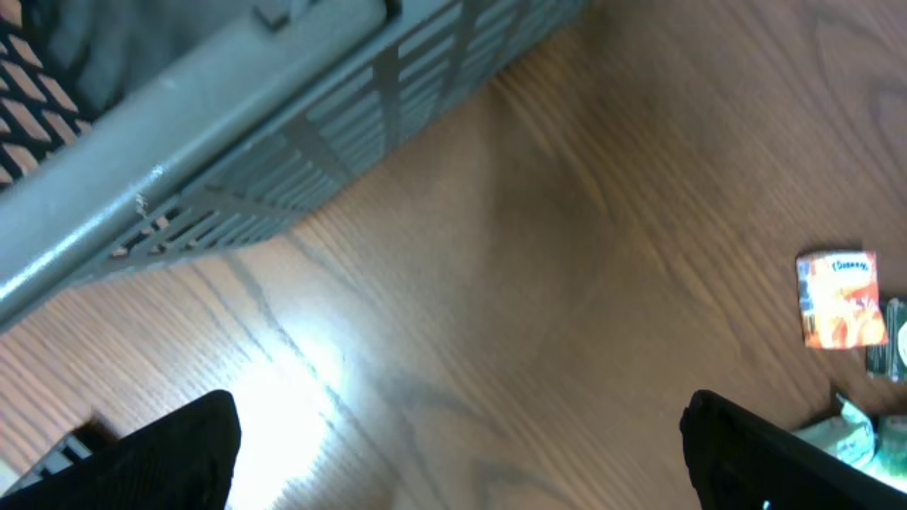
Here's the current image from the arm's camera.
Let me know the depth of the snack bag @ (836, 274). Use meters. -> 0.354
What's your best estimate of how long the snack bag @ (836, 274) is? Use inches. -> 3.0
